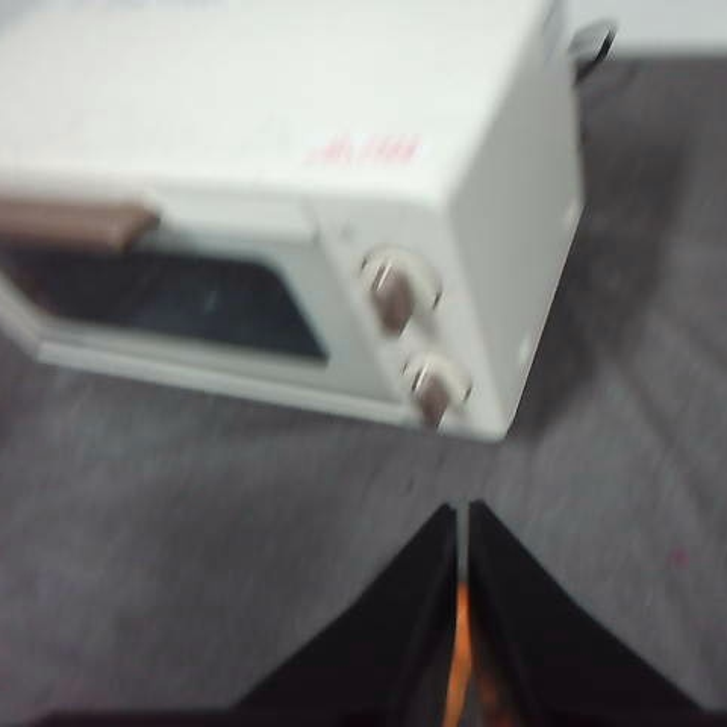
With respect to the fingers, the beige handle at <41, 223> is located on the left.
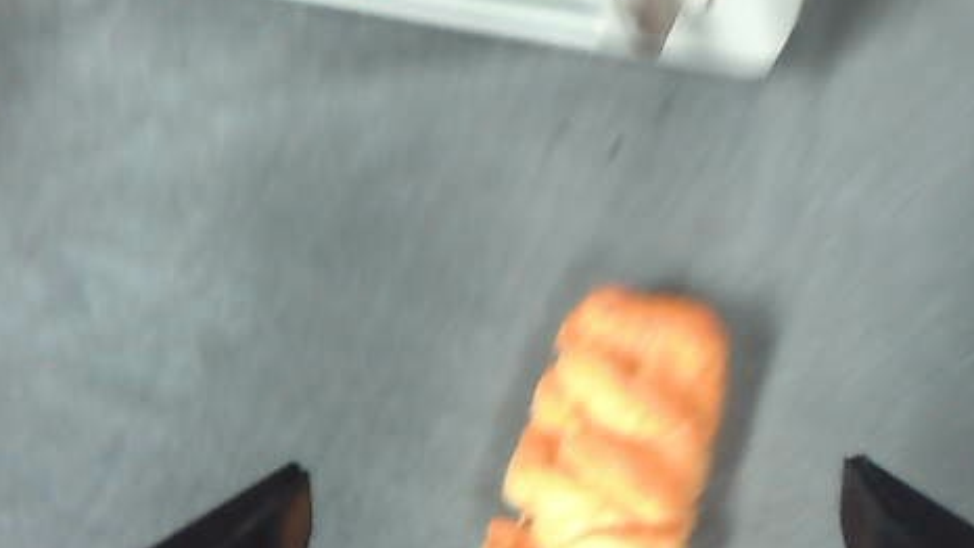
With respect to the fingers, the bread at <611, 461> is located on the right.
